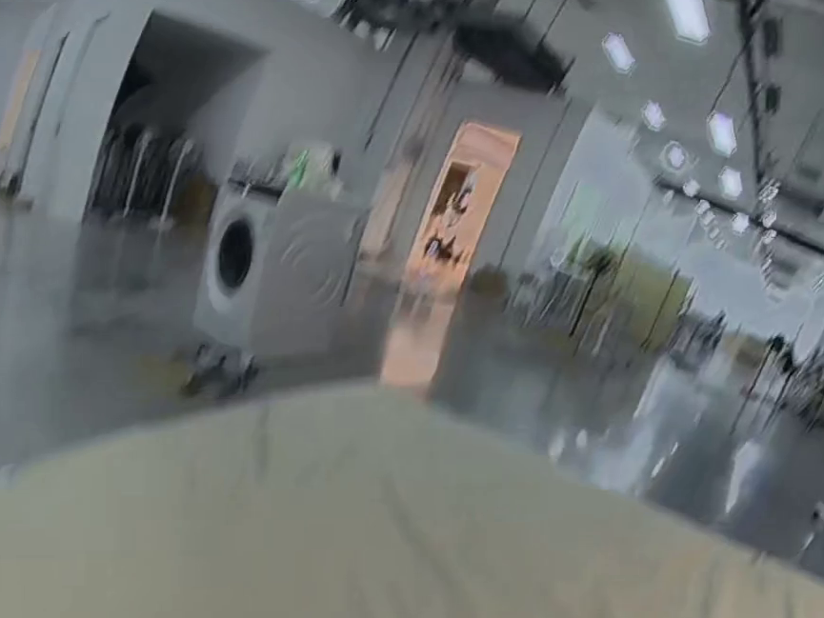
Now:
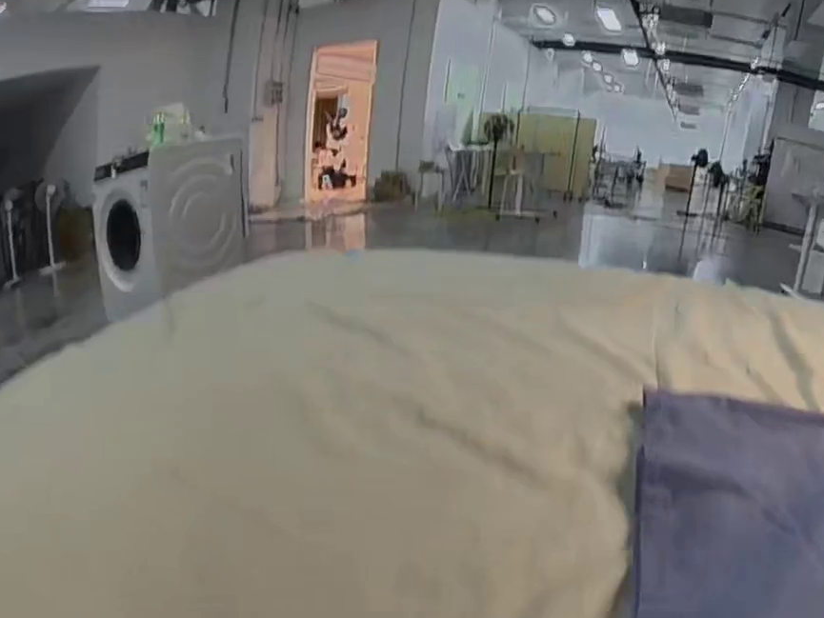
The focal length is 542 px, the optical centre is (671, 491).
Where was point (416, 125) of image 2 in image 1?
[529, 232]
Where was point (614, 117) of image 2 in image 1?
[710, 275]
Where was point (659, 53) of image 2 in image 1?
[767, 225]
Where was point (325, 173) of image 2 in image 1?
[434, 242]
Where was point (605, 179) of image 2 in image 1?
[684, 335]
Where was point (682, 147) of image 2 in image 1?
[763, 320]
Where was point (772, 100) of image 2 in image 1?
out of view
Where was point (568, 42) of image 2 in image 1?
[688, 190]
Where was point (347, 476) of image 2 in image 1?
out of view
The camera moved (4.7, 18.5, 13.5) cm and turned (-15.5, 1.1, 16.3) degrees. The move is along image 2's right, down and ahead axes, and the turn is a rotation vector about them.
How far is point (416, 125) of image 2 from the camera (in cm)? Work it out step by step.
Same point in image 1: (529, 232)
Lens distortion: too large to triangulate
Depth by eye ≈ 521.0 cm
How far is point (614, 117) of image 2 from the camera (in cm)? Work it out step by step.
Same point in image 1: (710, 275)
Lens distortion: too large to triangulate
Depth by eye ≈ 598.3 cm
